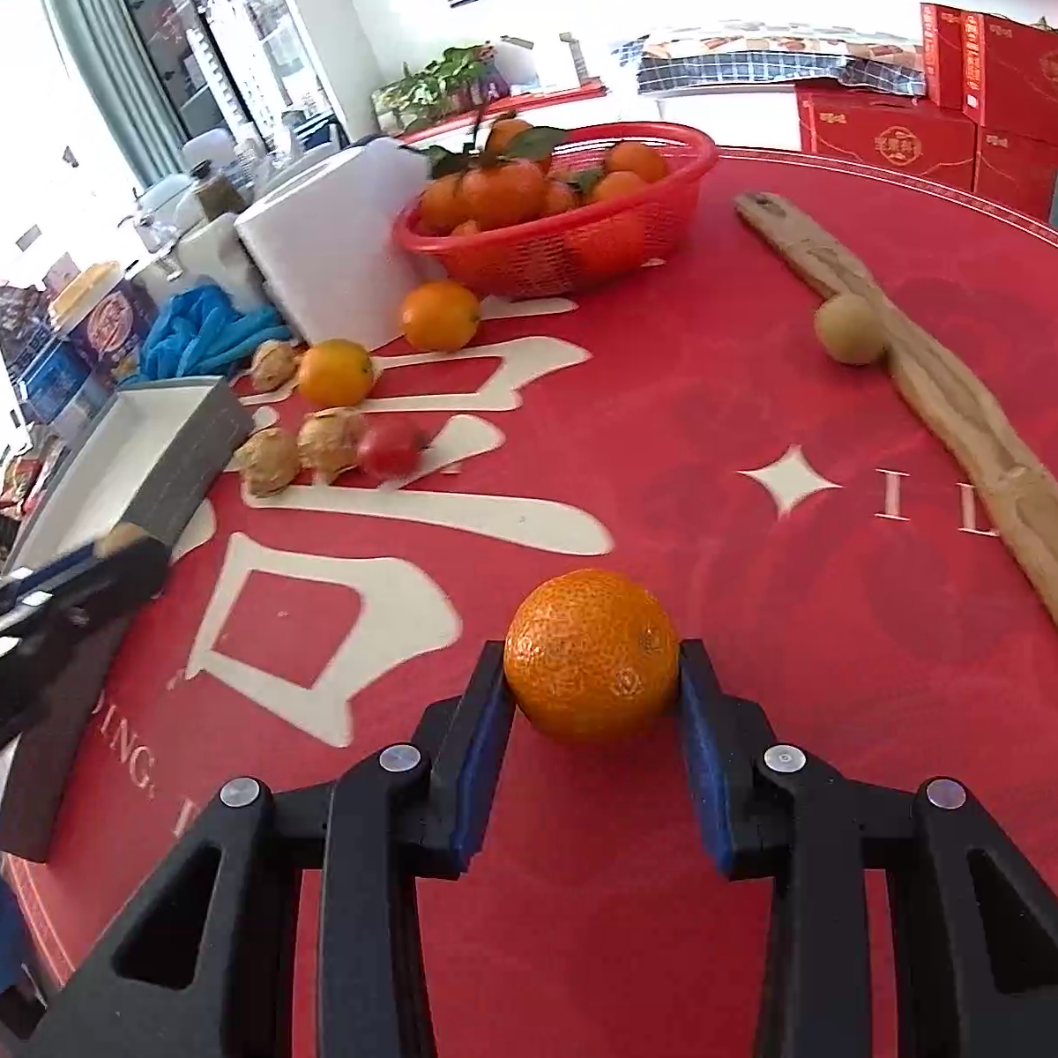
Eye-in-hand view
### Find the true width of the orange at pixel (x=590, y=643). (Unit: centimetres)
3.4 centimetres

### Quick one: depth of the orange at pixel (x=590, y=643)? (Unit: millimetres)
97 millimetres

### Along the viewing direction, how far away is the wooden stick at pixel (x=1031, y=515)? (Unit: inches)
4.6 inches

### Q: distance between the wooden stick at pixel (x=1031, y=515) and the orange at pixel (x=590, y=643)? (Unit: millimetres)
127 millimetres

